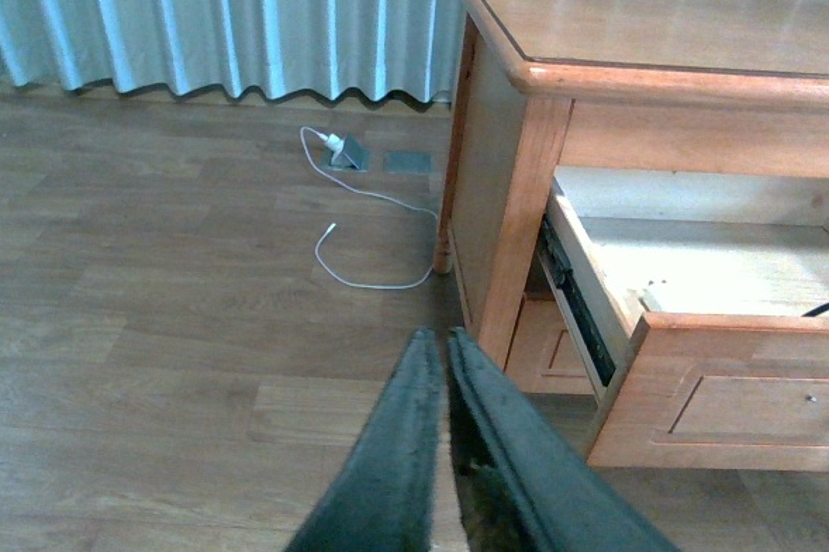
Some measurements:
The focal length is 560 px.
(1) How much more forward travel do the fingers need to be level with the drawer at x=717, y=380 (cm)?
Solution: 18.0 centimetres
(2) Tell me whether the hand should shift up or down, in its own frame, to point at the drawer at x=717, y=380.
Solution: down
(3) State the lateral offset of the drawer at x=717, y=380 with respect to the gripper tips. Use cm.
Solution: right: 20.3 centimetres
